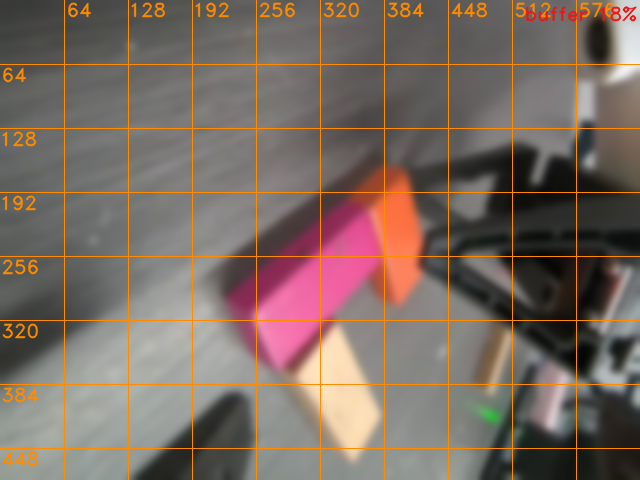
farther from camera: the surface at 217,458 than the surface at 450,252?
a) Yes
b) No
b
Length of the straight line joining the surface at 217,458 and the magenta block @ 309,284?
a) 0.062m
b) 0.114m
a
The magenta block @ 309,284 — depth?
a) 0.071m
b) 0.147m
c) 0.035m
b
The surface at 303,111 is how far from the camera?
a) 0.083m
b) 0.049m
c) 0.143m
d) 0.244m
c
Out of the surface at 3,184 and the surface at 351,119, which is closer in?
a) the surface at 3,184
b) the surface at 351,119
a
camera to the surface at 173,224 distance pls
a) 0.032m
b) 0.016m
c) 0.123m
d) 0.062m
c
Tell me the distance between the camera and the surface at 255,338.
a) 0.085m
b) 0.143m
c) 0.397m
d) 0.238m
b
